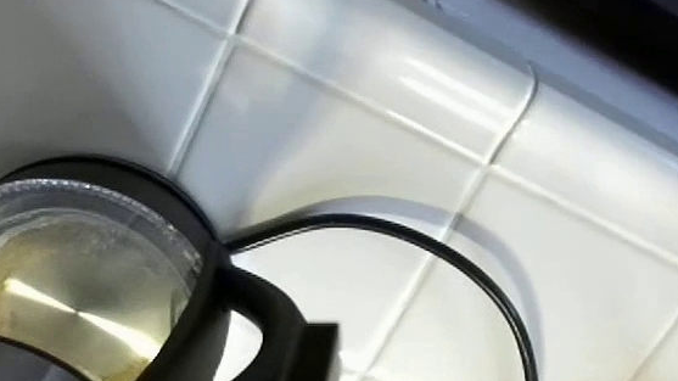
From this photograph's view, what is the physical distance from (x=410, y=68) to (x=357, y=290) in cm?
13.8

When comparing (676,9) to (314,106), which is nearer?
(314,106)

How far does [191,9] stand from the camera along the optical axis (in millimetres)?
480

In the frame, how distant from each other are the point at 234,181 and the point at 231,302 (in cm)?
8.7

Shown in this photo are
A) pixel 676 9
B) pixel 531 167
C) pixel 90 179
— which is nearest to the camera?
pixel 90 179

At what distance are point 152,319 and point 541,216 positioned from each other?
0.227 metres

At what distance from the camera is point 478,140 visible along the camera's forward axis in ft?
1.634

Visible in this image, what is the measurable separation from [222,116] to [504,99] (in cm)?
15.5

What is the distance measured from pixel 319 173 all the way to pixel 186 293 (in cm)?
10.1

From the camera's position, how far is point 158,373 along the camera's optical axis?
36.8 centimetres

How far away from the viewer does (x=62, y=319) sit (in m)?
0.487

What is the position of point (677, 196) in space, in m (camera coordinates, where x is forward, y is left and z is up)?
(0.509, -0.198, -0.003)

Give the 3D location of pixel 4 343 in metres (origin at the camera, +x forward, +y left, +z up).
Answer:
(0.341, 0.124, -0.058)

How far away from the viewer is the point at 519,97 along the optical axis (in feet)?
1.604

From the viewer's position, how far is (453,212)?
0.514 meters

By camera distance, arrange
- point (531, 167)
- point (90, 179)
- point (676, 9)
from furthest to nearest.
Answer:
point (676, 9), point (531, 167), point (90, 179)

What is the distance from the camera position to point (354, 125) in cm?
49.8

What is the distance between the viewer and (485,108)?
491 millimetres

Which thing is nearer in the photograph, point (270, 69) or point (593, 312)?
point (270, 69)

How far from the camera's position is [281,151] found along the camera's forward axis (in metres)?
0.506

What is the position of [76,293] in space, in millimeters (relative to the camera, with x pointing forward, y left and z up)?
(483, 138, -55)

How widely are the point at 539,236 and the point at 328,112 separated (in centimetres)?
14.4

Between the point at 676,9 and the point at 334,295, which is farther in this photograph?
the point at 676,9
